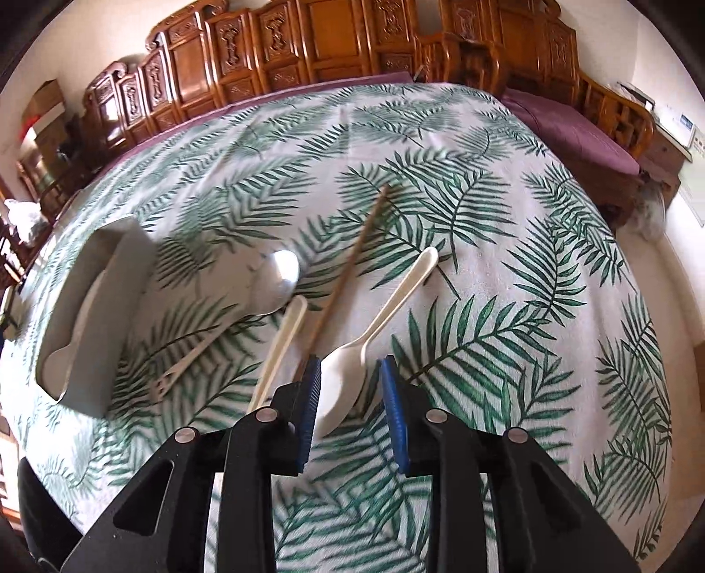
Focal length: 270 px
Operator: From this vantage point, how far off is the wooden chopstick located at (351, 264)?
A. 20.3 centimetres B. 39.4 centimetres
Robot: A
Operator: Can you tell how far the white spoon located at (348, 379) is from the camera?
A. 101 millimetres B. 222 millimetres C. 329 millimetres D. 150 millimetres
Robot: D
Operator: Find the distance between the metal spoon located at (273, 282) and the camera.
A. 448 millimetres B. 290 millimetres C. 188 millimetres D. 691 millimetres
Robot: C
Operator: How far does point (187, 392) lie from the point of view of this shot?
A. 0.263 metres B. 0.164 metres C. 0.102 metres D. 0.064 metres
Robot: B
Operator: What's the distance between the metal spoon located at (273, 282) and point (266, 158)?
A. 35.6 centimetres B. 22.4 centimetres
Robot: B
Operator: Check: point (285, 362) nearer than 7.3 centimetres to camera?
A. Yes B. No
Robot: B
